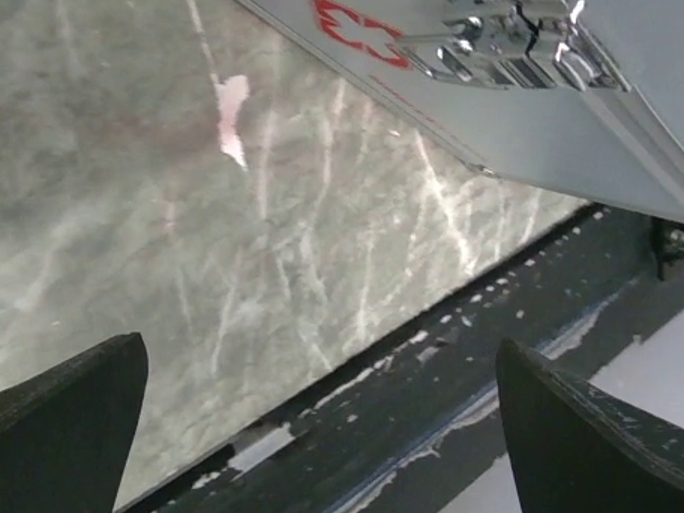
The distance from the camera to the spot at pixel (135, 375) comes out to 141 mm.
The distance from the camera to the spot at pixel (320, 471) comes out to 301 mm.
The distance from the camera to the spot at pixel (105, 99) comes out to 202 mm.
